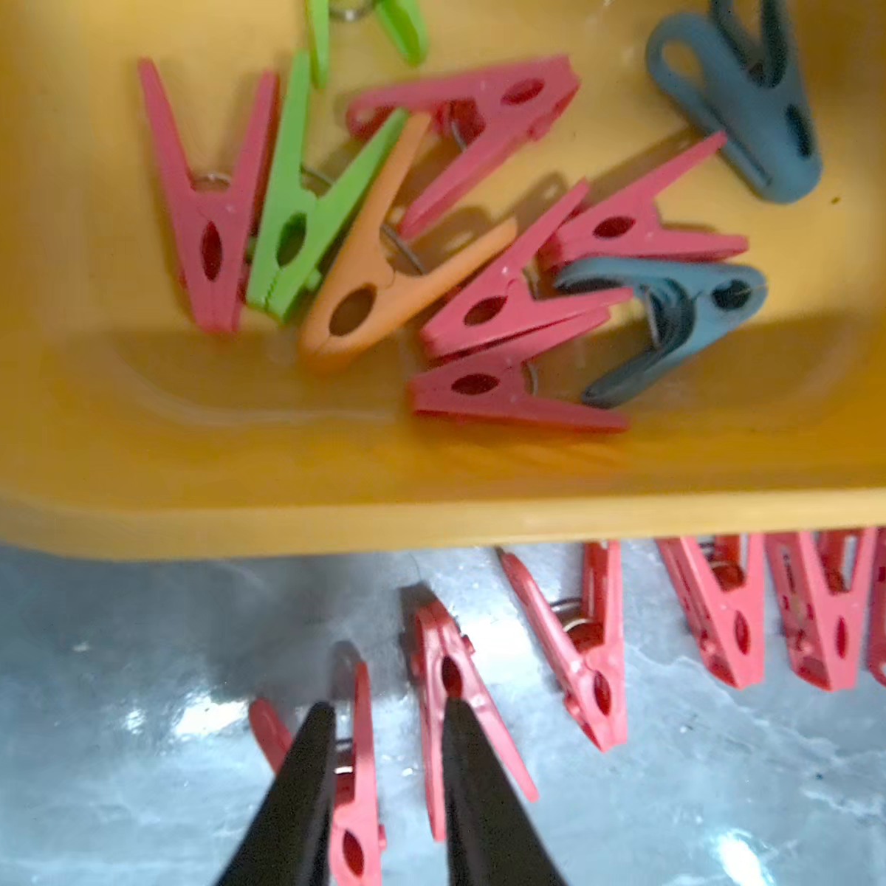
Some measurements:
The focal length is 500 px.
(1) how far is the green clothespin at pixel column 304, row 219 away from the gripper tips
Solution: 103 mm.
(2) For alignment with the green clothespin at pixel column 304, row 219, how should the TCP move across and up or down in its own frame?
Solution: Left: 22 mm, up: 80 mm.
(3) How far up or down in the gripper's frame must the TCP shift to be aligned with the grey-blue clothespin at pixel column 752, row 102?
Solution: Up: 104 mm.
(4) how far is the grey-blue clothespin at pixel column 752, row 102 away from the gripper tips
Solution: 162 mm.
